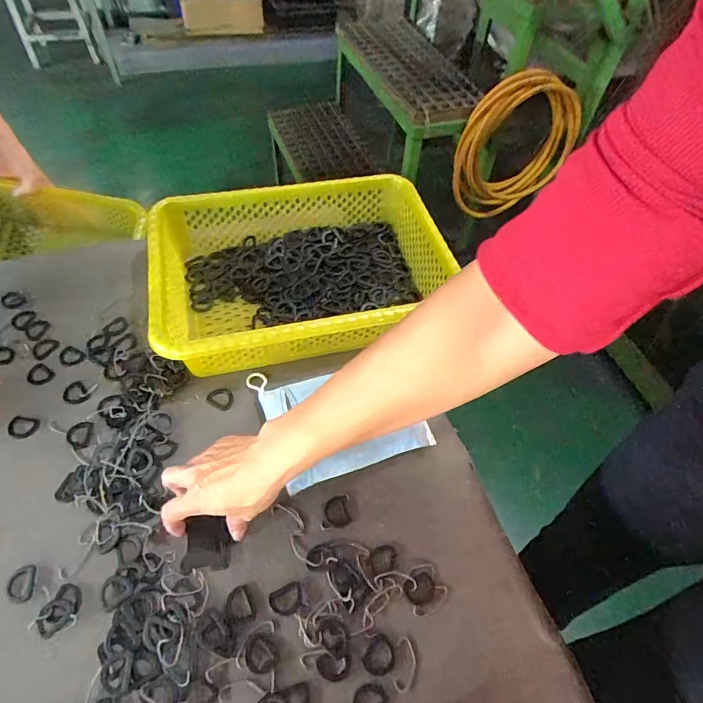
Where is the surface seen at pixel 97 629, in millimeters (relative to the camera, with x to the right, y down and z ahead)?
(-214, 234, 374)

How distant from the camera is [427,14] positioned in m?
1.959

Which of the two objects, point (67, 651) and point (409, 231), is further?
point (409, 231)

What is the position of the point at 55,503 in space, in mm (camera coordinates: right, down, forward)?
(-287, 147, 431)

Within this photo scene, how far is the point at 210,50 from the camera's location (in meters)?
2.396

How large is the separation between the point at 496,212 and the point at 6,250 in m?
1.296

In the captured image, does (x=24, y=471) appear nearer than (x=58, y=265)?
Yes

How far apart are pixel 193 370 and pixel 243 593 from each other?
0.242 meters

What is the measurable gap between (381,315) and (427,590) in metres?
0.272

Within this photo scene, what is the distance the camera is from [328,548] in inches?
16.51

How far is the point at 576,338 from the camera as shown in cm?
25.8

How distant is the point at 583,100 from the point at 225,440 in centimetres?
138.1

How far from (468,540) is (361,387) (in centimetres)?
22.8

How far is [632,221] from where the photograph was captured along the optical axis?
0.706 ft

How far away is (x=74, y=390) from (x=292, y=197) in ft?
1.196

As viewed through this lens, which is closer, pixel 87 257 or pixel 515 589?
pixel 515 589

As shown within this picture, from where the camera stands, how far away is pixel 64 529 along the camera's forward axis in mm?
419

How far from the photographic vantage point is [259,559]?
411 mm

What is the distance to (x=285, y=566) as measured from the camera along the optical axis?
1.341 feet

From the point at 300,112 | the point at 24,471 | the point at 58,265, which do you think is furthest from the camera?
the point at 300,112

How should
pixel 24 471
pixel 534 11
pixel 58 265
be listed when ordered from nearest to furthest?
1. pixel 24 471
2. pixel 58 265
3. pixel 534 11

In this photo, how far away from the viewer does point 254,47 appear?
2.156 m

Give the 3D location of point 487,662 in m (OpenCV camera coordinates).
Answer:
(0.115, 0.263, 0.376)
